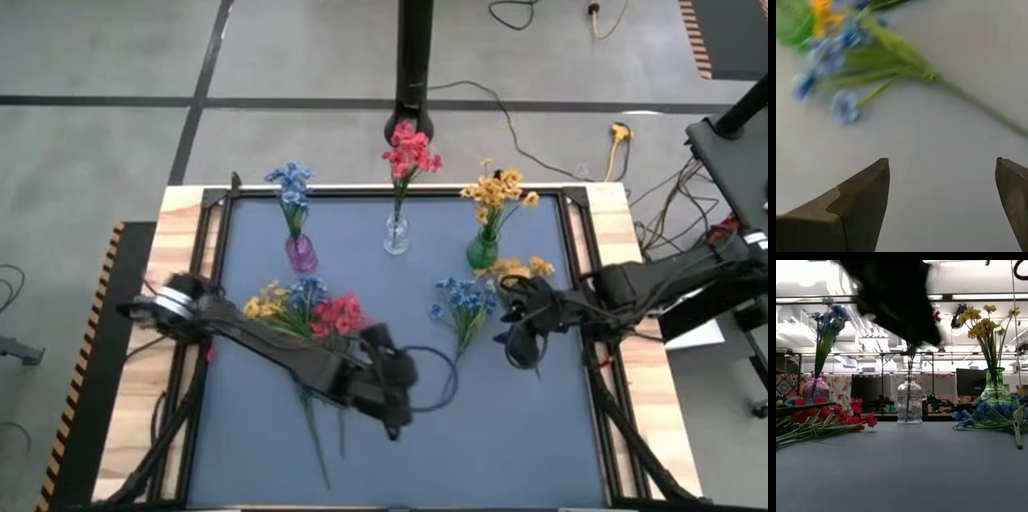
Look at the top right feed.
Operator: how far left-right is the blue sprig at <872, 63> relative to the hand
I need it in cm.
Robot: left 7.0
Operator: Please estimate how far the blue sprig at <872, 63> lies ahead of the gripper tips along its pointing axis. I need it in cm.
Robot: 17.8
